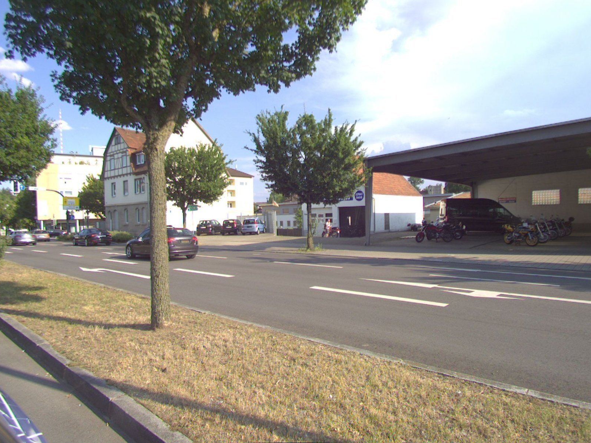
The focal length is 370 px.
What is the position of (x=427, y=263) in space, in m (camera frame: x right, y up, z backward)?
(4.69, -1.45, -13.05)

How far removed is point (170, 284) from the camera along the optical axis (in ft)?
30.8

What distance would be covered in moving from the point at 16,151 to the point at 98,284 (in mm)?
4994

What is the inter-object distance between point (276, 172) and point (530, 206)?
82.1ft

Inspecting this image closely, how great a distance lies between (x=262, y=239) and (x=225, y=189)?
5886 millimetres

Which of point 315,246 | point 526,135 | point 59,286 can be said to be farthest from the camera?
point 315,246

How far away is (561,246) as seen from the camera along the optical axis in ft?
54.7

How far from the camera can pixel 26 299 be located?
22.9 feet

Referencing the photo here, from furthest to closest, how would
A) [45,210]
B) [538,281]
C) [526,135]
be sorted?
[45,210], [526,135], [538,281]

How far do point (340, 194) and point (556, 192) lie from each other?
23.2 m

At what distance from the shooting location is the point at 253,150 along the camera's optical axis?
19726 millimetres

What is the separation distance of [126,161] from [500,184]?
123 feet

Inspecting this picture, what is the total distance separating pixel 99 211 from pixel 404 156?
142ft

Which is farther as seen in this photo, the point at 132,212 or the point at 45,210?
the point at 45,210

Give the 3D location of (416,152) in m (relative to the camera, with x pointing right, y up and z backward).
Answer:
(6.17, 3.43, -18.75)

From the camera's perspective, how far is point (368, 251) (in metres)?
18.4

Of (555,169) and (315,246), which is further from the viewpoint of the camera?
(555,169)

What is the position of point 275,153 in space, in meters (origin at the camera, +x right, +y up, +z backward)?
(-1.07, 3.56, -19.81)

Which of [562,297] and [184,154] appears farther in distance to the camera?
[184,154]

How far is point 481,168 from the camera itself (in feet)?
79.0

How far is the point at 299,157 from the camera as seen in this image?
62.3 feet

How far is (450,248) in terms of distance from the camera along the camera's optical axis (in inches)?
713

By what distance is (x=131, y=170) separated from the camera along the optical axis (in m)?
38.3
